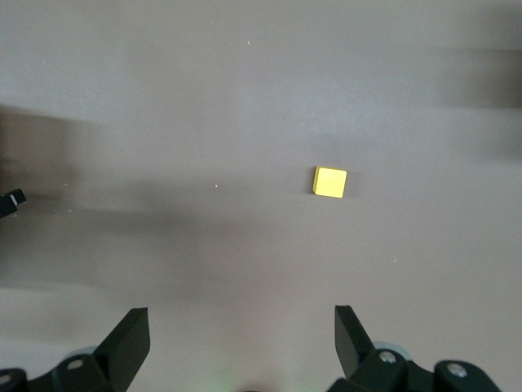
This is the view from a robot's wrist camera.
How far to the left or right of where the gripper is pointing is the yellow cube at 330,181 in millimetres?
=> right 136 millimetres
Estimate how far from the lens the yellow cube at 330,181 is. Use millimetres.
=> around 573 millimetres
